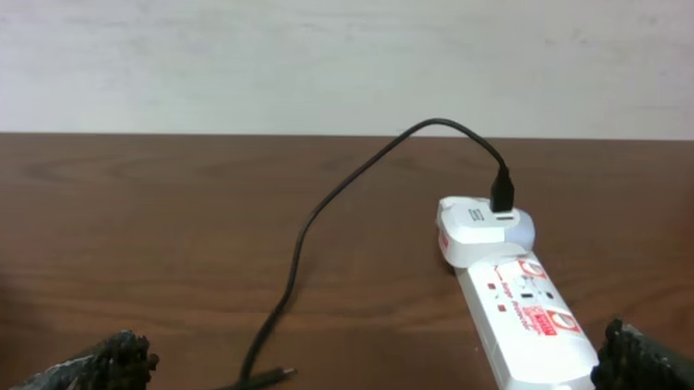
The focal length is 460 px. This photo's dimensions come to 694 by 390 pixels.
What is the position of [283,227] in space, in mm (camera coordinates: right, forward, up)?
(-60, 429, -31)

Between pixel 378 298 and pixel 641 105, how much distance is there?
0.511 meters

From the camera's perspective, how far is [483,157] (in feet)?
1.867

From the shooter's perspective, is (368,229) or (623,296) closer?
(623,296)

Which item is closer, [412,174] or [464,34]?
[412,174]

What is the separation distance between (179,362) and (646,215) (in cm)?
45.7

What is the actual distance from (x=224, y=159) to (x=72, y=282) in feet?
0.762

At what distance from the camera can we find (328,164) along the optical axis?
54.2 cm

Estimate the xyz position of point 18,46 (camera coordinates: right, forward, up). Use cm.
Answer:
(-38.8, 55.0, 17.5)

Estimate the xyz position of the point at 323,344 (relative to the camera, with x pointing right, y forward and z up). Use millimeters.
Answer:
(-16, 308, -102)

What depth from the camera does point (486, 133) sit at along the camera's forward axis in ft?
2.068

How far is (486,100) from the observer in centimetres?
60.6

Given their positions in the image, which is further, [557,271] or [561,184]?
[561,184]

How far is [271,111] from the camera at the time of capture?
1.976 ft

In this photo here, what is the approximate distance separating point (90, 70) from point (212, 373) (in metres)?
0.448

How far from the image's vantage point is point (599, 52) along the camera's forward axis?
58.0 centimetres

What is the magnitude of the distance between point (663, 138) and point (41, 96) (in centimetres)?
84.3

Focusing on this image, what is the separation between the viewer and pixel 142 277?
1.198 feet

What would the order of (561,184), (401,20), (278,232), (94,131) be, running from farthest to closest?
(94,131) → (401,20) → (561,184) → (278,232)

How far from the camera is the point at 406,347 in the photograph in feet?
1.005

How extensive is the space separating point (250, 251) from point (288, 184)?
0.121 metres

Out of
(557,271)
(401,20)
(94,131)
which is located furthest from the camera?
(94,131)

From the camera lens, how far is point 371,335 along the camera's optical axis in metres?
0.315
